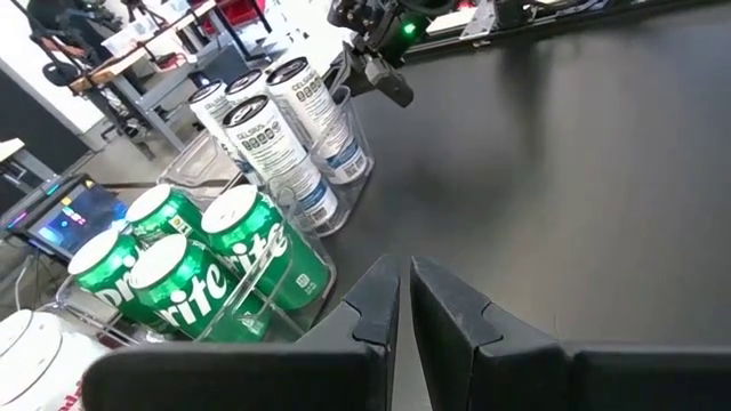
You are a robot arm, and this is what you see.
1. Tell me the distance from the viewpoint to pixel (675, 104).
About 37.2 cm.
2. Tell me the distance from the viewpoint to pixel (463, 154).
About 44.6 cm.
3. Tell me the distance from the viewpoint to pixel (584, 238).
About 31.0 cm.
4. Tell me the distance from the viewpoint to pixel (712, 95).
About 36.3 cm.
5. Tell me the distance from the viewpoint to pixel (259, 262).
About 31.6 cm.
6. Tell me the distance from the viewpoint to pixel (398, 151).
About 50.5 cm.
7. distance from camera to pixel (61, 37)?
About 292.2 cm.
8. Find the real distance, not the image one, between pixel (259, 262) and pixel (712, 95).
About 46.4 cm.
